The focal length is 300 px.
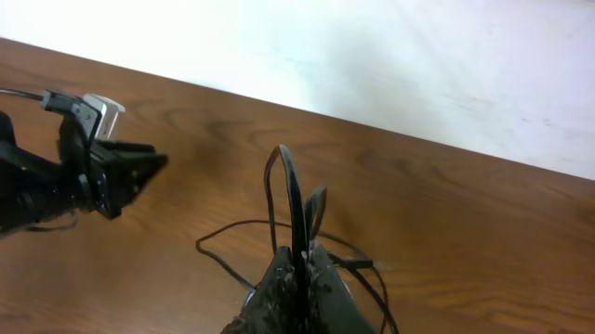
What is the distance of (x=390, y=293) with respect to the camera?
21.32 inches

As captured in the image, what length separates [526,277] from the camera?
22.39 inches

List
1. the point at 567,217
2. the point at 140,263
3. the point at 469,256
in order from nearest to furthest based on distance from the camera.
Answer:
the point at 140,263 → the point at 469,256 → the point at 567,217

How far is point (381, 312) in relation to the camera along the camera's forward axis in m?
0.527

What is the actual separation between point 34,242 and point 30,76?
1.393 feet

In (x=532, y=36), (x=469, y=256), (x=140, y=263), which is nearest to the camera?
(x=532, y=36)

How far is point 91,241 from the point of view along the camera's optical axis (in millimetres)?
550

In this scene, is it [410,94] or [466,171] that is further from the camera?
[466,171]

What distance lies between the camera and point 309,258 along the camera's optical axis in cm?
8.5

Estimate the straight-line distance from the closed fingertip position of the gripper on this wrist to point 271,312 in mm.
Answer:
33

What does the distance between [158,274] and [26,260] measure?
0.768 ft

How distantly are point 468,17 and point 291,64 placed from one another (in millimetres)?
306

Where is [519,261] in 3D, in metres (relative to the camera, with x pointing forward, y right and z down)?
(0.583, 0.438, 0.187)

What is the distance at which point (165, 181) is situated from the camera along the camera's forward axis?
2.016 ft

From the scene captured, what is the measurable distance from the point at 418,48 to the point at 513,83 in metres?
0.176

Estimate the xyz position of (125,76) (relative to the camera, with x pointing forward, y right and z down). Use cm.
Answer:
(73.3, -41.3, -21.9)

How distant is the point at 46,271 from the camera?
52.2 centimetres

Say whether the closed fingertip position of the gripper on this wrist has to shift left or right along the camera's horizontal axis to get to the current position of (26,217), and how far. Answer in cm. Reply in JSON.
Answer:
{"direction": "left", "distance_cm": 25.0}

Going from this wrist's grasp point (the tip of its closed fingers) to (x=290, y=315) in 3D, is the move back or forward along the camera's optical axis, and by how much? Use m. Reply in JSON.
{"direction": "back", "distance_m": 0.032}

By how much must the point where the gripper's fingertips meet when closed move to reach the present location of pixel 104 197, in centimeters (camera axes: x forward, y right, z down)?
(23.1, -20.6, -0.1)

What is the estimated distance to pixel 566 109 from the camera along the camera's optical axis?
1.738ft

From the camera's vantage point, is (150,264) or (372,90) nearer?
(150,264)

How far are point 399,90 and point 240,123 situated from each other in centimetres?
34.8

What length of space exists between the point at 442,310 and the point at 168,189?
562 mm

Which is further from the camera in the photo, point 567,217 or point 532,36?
point 567,217

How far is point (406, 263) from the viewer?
0.569m

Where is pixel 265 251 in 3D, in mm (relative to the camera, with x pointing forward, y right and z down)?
(562, -55, 161)
